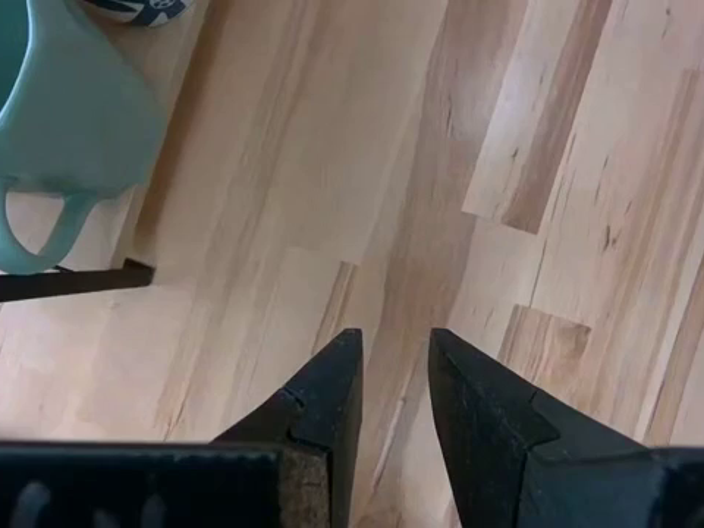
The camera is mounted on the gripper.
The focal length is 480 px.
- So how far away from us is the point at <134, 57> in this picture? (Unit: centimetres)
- It's 24.0 centimetres away.
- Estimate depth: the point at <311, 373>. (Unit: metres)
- Its depth is about 0.080 metres.
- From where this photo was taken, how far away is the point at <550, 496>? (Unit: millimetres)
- It's 54 millimetres away.
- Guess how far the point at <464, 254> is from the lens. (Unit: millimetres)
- 266 millimetres, roughly.
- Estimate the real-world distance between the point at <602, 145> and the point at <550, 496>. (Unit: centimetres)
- Best guess: 25.5 centimetres.
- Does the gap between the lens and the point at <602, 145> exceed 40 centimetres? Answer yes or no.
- No.
